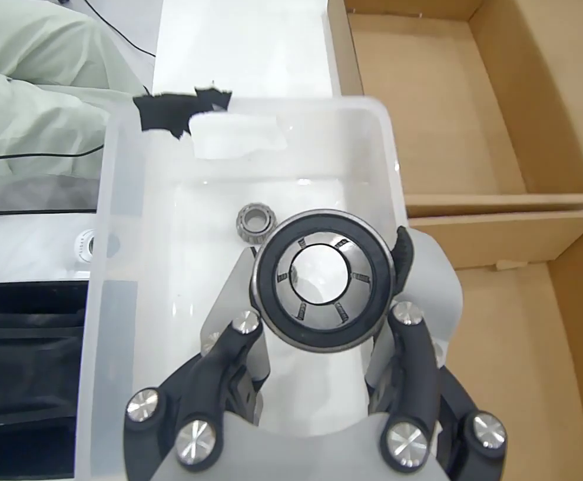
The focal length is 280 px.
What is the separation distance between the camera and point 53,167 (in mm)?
534

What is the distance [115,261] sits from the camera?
18.7cm

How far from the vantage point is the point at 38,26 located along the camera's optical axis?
1.679 ft

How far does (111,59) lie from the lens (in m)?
0.592

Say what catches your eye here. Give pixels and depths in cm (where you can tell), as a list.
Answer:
- large bearing (324, 287)
- small tapered bearing (252, 225): 27.1 cm
- clear bin (240, 107)

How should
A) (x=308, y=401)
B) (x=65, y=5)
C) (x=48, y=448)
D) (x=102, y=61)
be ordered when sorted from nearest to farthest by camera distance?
(x=308, y=401), (x=48, y=448), (x=102, y=61), (x=65, y=5)

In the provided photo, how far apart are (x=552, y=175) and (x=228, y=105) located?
1.052ft

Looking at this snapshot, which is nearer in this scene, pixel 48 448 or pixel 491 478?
pixel 491 478

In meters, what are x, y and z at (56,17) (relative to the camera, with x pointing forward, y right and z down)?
(0.523, -0.442, -0.418)

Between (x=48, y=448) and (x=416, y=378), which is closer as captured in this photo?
(x=416, y=378)

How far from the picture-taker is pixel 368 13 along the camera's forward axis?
0.359 m

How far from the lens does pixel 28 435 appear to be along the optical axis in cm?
47.0

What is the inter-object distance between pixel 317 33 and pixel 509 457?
50.3cm

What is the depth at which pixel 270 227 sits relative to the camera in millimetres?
263

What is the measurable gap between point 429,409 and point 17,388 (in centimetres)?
69.0

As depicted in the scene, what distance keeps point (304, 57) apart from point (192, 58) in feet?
0.433

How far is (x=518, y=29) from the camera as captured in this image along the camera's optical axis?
0.953 feet

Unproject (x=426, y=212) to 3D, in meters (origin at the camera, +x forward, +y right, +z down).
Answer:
(0.213, 0.104, -0.022)
